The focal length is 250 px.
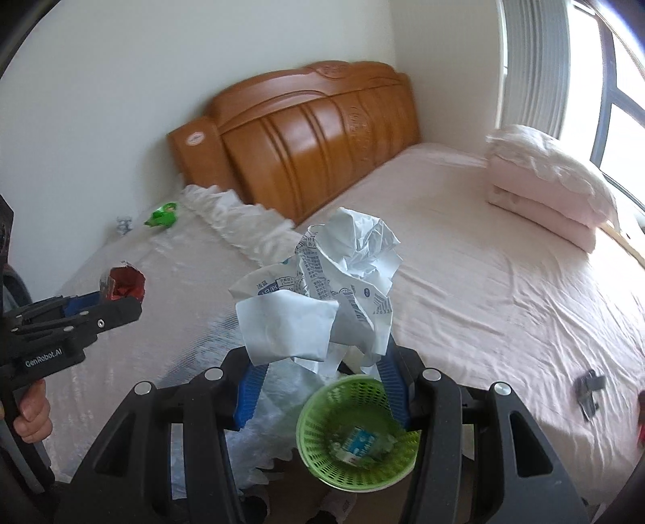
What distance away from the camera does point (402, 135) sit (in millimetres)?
1297

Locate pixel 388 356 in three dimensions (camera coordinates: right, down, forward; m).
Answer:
(0.026, 0.035, 0.090)

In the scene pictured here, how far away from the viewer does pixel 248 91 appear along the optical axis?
2.113 ft

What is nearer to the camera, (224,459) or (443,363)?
(224,459)

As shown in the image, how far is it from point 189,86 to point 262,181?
429 millimetres

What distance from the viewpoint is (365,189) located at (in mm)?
1078

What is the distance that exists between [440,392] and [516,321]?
72.1 centimetres

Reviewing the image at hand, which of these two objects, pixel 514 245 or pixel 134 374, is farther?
pixel 514 245

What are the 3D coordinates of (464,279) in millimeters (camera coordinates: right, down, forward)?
(442, 42, 682)

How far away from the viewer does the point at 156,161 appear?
0.601 m

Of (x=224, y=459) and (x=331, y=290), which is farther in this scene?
(x=331, y=290)

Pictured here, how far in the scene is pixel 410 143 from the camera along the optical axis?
1403 millimetres

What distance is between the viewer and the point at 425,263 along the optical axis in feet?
2.453

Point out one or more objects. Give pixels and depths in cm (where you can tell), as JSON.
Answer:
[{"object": "green basket", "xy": [323, 464]}, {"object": "crumpled white paper wad", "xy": [323, 298]}, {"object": "carved wooden headboard", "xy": [315, 133], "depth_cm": 85.6}]

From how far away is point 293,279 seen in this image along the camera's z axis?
0.119m

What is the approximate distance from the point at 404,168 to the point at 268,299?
1.305m

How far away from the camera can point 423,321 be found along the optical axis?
60.6 cm

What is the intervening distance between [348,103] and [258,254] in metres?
0.928
